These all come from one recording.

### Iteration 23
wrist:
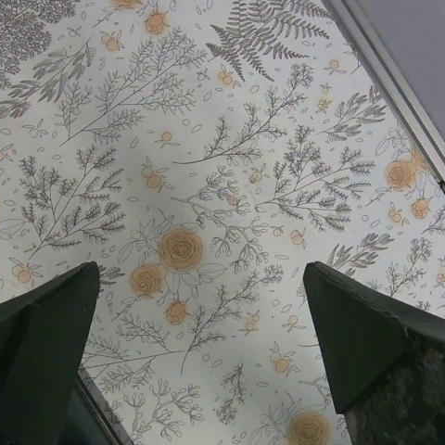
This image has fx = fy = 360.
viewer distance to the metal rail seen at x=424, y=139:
37 cm.

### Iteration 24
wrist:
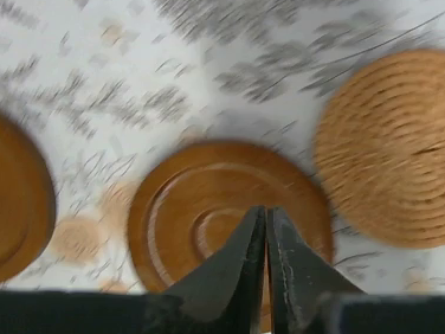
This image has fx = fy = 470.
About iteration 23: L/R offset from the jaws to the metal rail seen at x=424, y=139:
Right 23 cm.
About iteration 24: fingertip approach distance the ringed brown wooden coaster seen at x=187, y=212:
5 cm.
